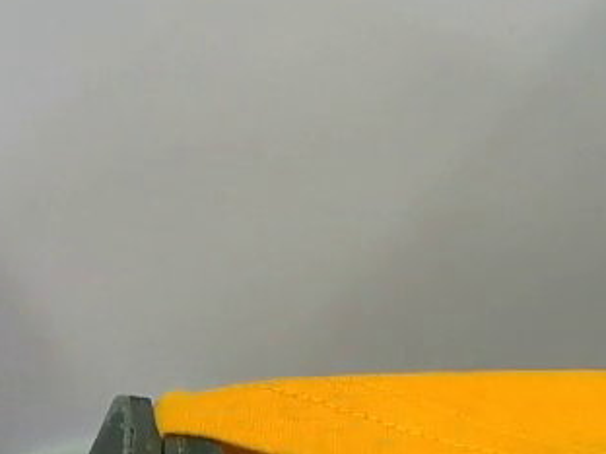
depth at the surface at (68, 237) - 0.689 meters.
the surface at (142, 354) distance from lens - 0.768 meters.
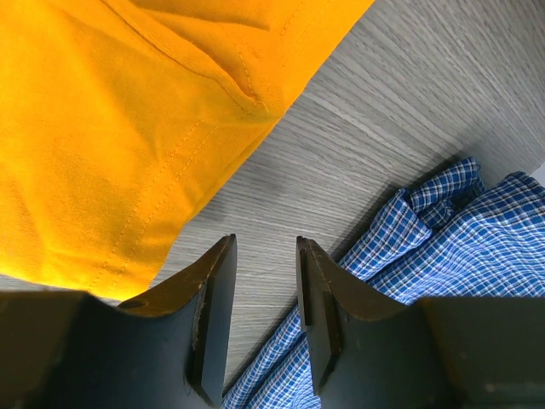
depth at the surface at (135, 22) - 0.099 meters.
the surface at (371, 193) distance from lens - 0.195 meters.
